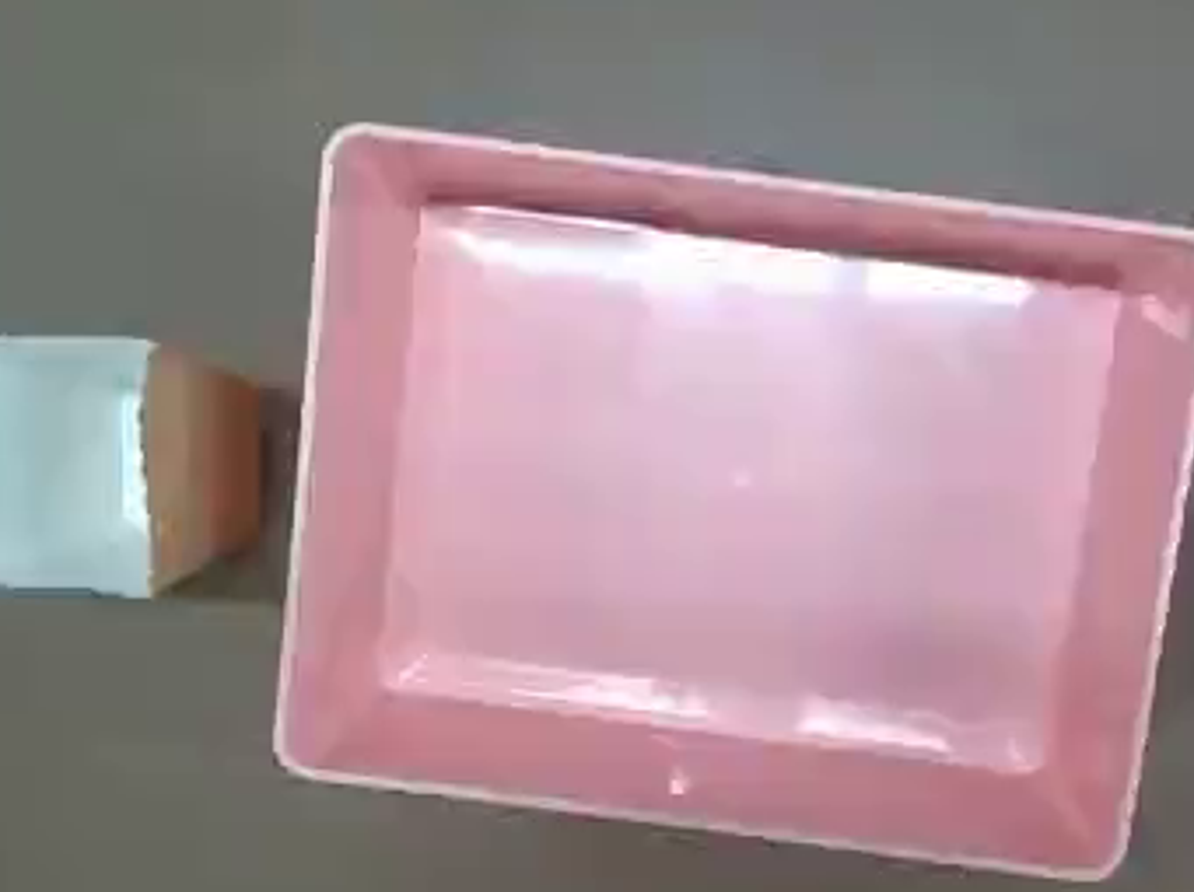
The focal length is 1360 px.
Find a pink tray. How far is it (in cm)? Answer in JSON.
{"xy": [744, 505], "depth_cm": 59.0}
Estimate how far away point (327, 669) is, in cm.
54.1
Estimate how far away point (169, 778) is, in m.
0.619
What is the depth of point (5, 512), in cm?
46.6
